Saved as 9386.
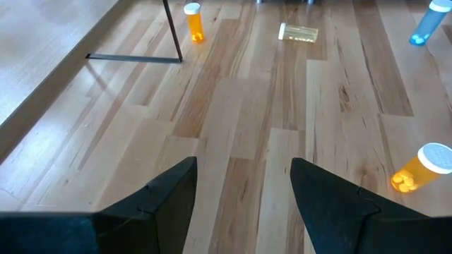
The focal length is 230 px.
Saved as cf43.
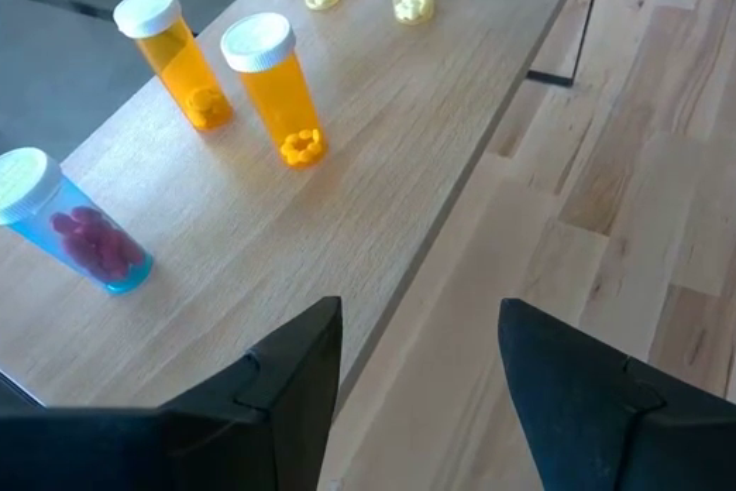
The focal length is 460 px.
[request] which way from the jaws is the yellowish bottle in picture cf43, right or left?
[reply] left
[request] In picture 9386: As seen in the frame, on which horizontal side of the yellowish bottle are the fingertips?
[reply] left
